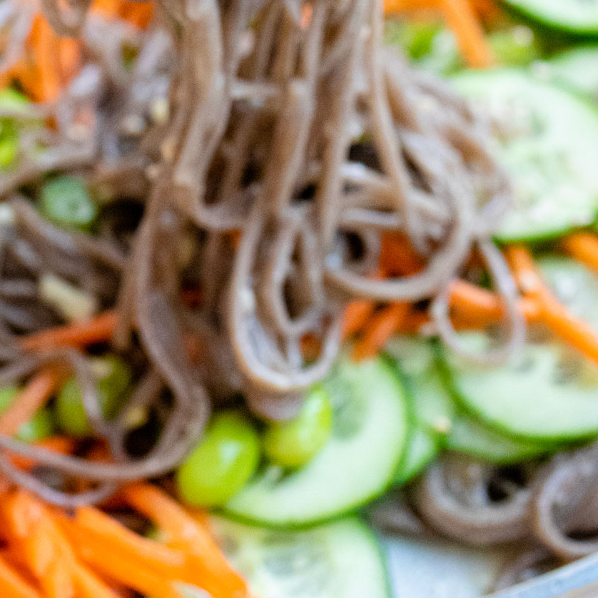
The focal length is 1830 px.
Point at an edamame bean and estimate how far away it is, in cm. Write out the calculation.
Pixel: (220, 461)
Edges: (190, 504), (248, 420)
Apparent size = sqrt((248 - 190)**2 + (504 - 420)**2) = 102 px
Actual size ~ 1.7 cm
Distance = focal length * actual size / apparent size = 1830 * 1.7 / 102 = 30.5 cm
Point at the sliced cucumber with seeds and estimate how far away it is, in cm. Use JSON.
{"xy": [300, 576], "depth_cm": 29.6}
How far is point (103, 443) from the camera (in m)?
0.32
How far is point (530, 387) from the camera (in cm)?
31.1
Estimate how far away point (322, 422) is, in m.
0.31
